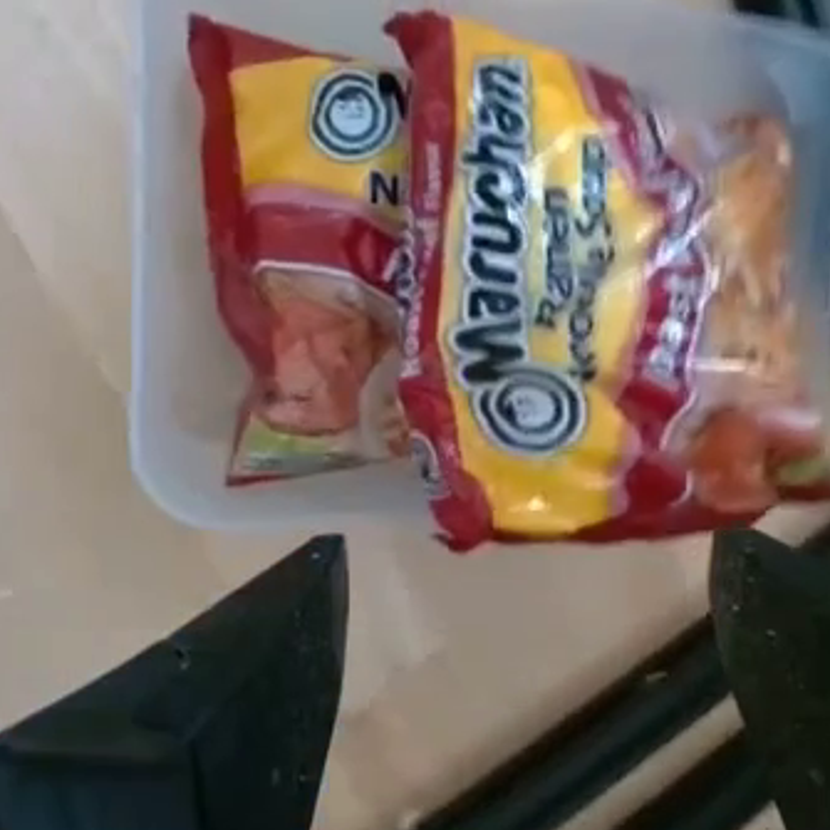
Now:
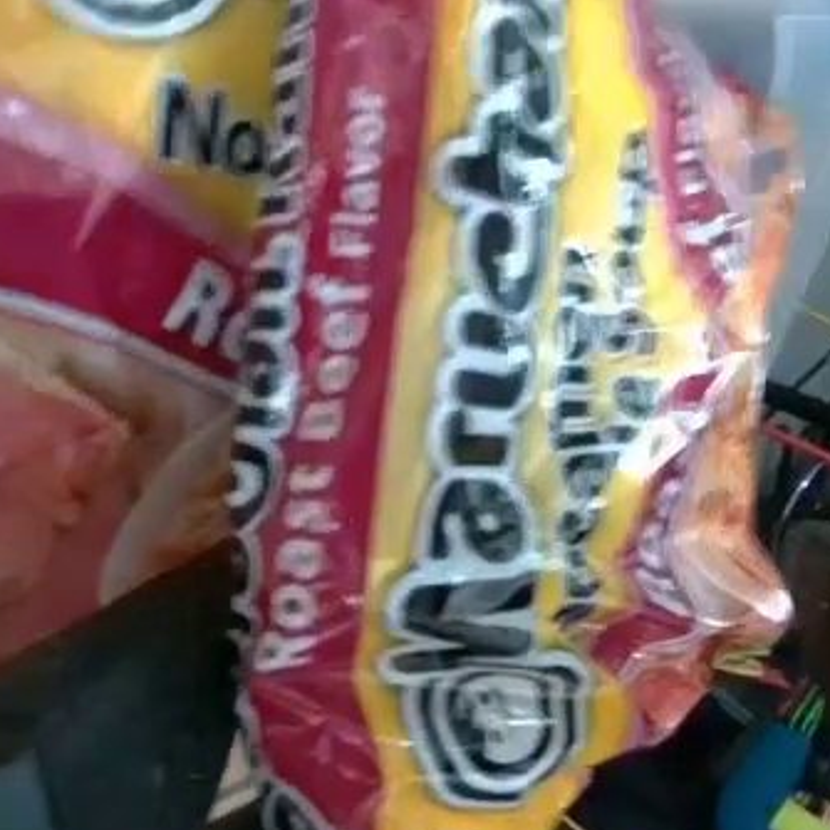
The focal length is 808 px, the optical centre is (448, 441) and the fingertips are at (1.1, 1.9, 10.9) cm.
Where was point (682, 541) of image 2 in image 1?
[707, 368]
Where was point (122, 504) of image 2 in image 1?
[369, 361]
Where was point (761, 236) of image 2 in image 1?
[727, 185]
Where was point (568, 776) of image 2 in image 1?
[585, 456]
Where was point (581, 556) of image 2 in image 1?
[584, 344]
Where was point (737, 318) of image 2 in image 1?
[719, 228]
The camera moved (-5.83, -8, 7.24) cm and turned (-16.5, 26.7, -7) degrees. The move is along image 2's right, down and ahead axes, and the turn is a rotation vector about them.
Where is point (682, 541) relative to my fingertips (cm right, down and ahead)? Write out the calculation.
In image 1: (707, 368)
Lens distortion: small
Without the rotation = (707, 368) rotated by (16.5, -26.7, 7) degrees = (346, 135)
Shift in y = 135 - 541 = -406 px
Pixels from centre = 135 - 441 = -306 px
Depth = (focal length · move down - pixels from centre · move ahead) / shift = (808 · (-8) - (-306) · 7.24) / (-406) = (-6464 - (-2215.44)) / (-406) = -4248.56 / (-406) = 10.5 cm
Right of the camera = (x - centre x) · depth / focal length = (682 - 448) · 10.5 / 808 = 3.0 cm
Down from the camera = (y - centre y) · depth / focal length = (541 - 441) · 10.5 / 808 = 1.3 cm
Offset = (right, down, depth) - fingertips = (3.0, 1.3, 10.5) - (1.1, 1.9, 10.9) = (1.9, -0.6, -0.4) cm
Between the fingers? yes
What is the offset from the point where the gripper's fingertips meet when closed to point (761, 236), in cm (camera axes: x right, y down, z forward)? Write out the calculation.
In image 1: (727, 185)
Lens distortion: small
Without the rotation = (727, 185) rotated by (16.5, -26.7, 7) degrees = (395, -65)
Shift in x = 395 - 761 = -366 px
Pixels from centre = 395 - 448 = -53 px
Depth = (focal length · move right - pixels from centre · move ahead) / shift = (808 · (-5.83) - (-53) · 7.24) / (-366) = (-4710.64 - (-383.72)) / (-366) = -4326.92 / (-366) = 11.8 cm
Right of the camera = (x - centre x) · depth / focal length = (761 - 448) · 11.8 / 808 = 4.6 cm
Down from the camera = (y - centre y) · depth / focal length = (236 - 441) · 11.8 / 808 = -3.0 cm
Offset = (right, down, depth) - fingertips = (4.6, -3.0, 11.8) - (1.1, 1.9, 10.9) = (3.5, -4.9, 0.9) cm
Between the fingers? no
